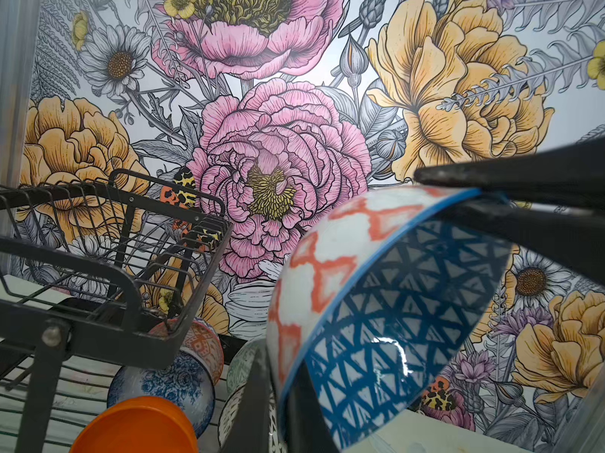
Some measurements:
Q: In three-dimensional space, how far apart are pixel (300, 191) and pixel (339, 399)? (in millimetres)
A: 368 mm
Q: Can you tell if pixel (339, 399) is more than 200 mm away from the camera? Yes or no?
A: no
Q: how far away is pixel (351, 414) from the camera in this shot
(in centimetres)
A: 13.0 cm
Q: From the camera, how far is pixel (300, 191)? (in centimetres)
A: 46.9 cm
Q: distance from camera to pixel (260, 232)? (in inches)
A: 18.8 in
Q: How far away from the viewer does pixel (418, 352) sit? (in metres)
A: 0.140 m
